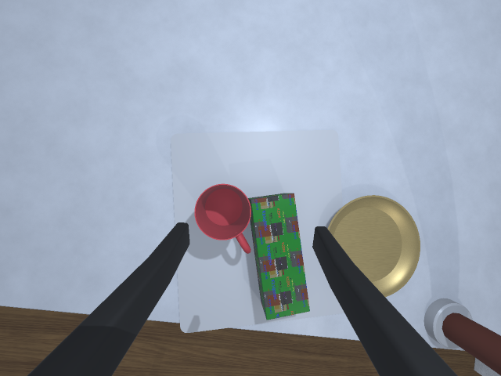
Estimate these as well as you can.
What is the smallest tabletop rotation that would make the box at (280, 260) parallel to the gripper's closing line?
around 81°
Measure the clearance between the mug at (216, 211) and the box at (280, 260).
around 0.007 m
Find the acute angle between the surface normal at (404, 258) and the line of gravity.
around 29°
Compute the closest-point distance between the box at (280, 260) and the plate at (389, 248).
around 0.055 m
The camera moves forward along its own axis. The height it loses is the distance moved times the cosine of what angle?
around 7°
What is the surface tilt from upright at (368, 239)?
around 90°
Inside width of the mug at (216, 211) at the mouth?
around 0.075 m
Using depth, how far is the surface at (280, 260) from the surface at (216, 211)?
around 0.141 m
